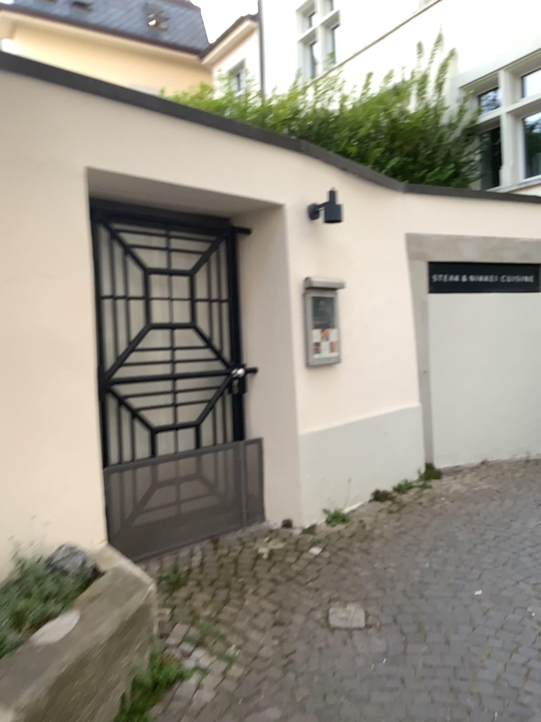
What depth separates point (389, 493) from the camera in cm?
464

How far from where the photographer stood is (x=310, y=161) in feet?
13.7

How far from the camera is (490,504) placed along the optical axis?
4.37 metres

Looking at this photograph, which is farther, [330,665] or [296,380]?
[296,380]

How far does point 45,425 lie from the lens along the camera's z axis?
272 cm

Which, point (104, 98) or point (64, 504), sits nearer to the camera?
point (64, 504)

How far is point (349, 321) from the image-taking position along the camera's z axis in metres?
4.54

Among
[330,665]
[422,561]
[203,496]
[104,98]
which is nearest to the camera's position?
[330,665]

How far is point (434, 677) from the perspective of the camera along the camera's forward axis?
2402 millimetres

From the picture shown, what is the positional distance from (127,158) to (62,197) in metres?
0.45

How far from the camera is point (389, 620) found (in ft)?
9.27

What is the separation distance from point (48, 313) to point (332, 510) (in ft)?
7.87

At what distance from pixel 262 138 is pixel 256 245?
0.68 metres

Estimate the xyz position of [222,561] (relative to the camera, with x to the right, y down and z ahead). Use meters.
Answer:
(-0.28, 1.15, 3.44)

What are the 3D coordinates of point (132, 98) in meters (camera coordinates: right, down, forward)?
(-0.71, -1.33, 3.10)

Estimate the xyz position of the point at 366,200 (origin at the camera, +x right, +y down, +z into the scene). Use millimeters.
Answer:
(759, -1271, 4867)

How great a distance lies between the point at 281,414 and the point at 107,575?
1763 mm

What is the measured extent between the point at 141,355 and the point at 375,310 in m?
2.01

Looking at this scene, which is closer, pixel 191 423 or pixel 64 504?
pixel 64 504

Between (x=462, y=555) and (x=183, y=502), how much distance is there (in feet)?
5.50

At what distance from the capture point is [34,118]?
2.71m

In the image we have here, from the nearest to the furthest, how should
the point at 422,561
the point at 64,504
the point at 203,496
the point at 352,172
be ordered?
the point at 64,504, the point at 422,561, the point at 203,496, the point at 352,172

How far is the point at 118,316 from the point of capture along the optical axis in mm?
3557
